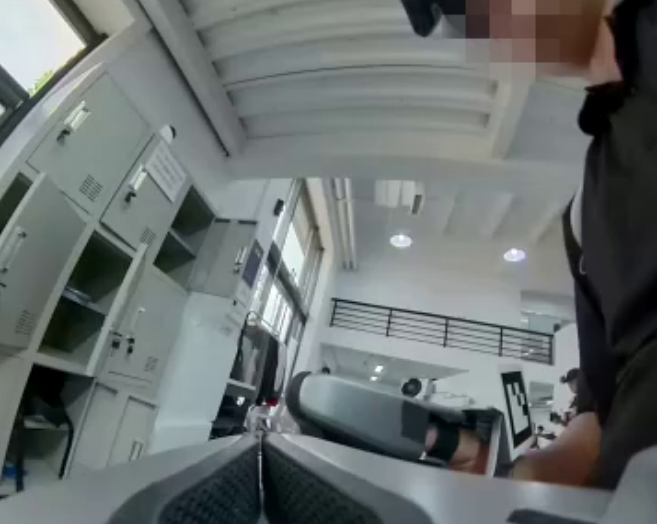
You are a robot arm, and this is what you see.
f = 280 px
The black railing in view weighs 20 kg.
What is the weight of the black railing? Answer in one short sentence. The black railing weighs 20 kg.
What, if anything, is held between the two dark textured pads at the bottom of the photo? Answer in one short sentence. Nothing can be seen held between the pads.
I'd like to know the distance between the lockers @ [34, 302] and the spot at pixel [503, 318]. 7.95 m
I want to know how far the spot at pixel [267, 136] is from the camera. 2.23 m
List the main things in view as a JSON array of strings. ["lockers", "windows", "ceiling lights", "balcony railing", "person in dark clothing", "black and white marker", "gripper"]
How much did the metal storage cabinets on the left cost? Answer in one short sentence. The photo can't show what the cabinets cost.
Which is closer: the spot at pixel [184, 436], the spot at pixel [503, 318]? the spot at pixel [184, 436]
Which sits closer to the camera, the lockers @ [34, 302] or the spot at pixel [203, 72], in this frame? the lockers @ [34, 302]
